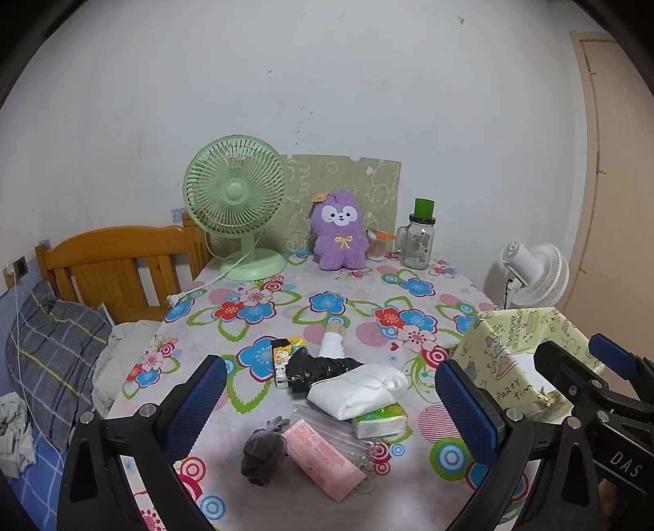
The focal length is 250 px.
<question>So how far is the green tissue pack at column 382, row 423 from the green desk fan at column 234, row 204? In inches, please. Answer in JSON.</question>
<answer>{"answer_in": 17.2}</answer>
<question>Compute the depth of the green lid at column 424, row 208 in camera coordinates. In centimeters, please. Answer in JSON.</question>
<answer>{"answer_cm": 59.1}</answer>
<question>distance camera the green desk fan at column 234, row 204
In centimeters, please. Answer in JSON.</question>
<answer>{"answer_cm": 44.4}</answer>
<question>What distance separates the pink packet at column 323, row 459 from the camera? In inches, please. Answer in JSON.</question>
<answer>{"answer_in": 8.0}</answer>
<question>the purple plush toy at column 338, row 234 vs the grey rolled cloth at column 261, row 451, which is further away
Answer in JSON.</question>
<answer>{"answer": "purple plush toy"}</answer>
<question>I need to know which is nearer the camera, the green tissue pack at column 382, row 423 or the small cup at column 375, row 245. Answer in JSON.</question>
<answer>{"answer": "green tissue pack"}</answer>
